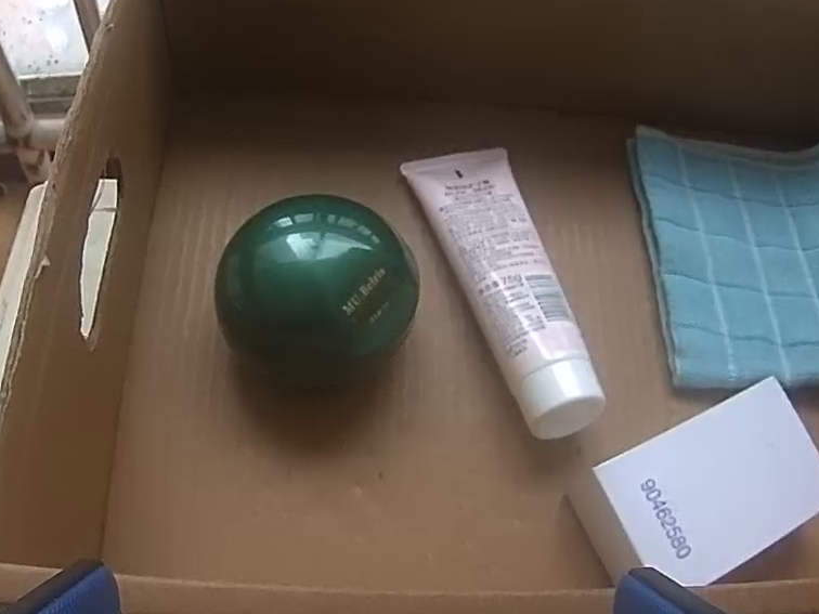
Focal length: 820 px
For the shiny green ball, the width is 78 millimetres.
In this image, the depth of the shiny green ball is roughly 295 millimetres.
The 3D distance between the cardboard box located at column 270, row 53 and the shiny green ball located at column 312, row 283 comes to 139 millimetres.
